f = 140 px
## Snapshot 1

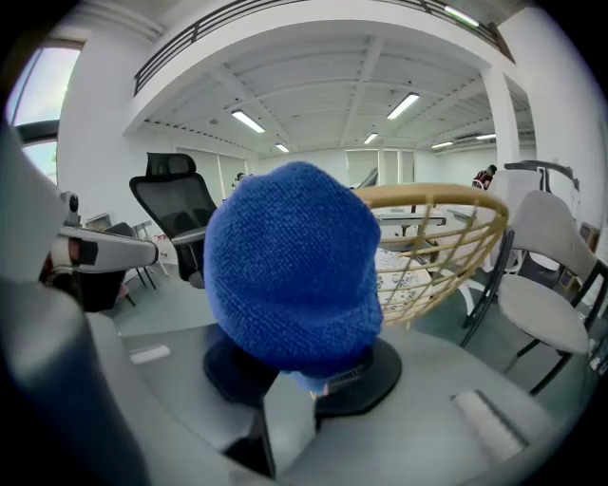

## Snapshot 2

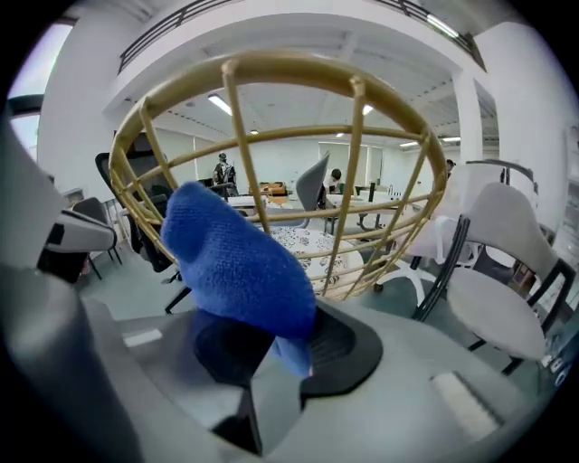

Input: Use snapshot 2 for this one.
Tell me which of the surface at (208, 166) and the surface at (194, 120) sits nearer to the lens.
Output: surface at (194, 120)
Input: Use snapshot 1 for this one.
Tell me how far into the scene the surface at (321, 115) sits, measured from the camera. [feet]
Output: 9.5
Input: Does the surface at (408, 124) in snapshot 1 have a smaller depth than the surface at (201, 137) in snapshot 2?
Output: yes
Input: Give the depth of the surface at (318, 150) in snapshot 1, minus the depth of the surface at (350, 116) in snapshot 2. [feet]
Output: 6.8
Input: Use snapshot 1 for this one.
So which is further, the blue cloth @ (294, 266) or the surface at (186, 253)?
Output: surface at (186, 253)
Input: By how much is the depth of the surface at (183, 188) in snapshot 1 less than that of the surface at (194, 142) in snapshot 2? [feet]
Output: 9.1
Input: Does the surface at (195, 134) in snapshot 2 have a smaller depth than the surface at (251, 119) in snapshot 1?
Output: no
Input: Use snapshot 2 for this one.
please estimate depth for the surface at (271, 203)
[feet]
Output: 10.3
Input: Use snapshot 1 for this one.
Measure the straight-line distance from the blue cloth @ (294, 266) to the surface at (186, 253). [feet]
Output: 2.5
